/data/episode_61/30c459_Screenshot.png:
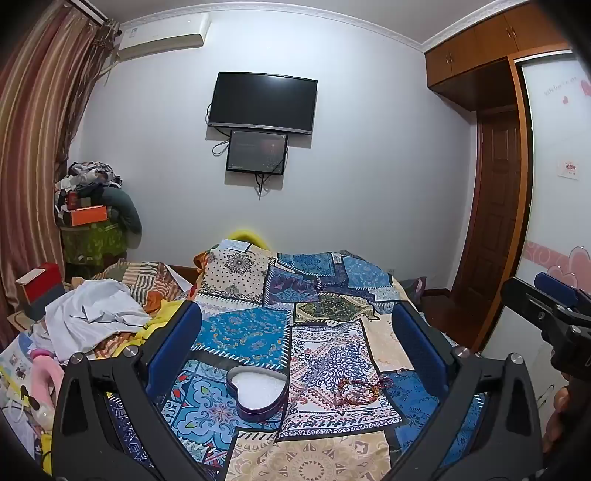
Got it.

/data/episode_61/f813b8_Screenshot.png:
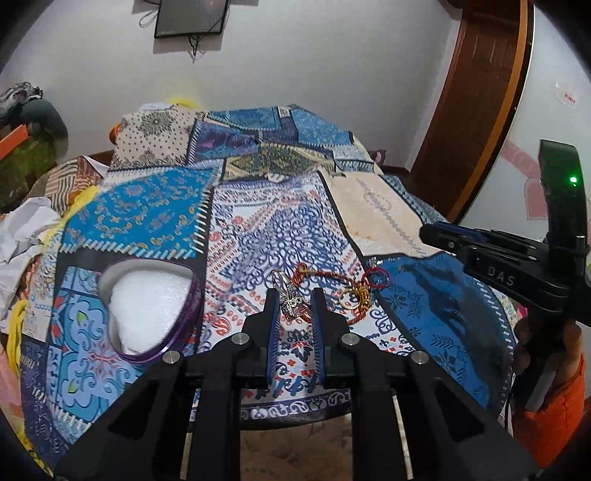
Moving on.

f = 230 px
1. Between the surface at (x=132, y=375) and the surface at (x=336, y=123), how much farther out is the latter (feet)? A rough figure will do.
5
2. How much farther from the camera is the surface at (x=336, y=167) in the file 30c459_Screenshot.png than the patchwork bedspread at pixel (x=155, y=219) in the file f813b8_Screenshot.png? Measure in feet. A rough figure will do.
4
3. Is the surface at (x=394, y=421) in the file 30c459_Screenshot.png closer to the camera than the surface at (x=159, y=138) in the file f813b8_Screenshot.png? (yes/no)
yes
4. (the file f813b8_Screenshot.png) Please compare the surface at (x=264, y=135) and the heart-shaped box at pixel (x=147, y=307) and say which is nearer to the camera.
heart-shaped box at pixel (x=147, y=307)
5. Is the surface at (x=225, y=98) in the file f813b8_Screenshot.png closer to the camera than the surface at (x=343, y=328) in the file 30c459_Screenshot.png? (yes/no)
no
